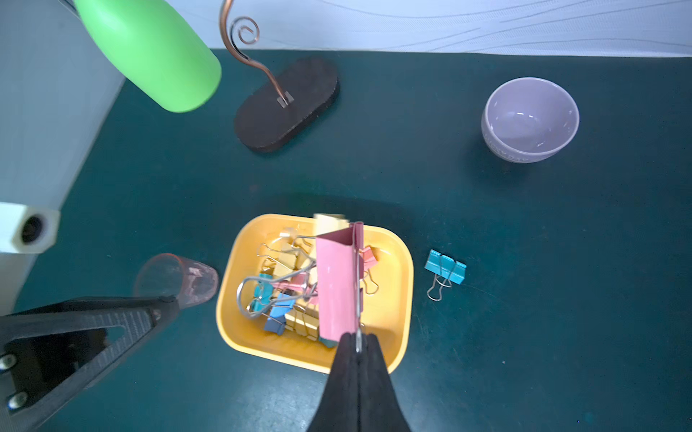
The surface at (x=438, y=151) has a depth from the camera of 40.8 cm.
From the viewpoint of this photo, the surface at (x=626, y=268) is 32.0 cm away.
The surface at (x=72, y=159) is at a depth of 50.2 cm.
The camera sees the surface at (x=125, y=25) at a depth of 20.3 cm.
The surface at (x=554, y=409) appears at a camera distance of 28.7 cm.
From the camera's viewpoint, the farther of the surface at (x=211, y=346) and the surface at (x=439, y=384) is the surface at (x=211, y=346).
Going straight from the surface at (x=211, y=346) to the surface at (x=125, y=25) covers 37.5 cm.
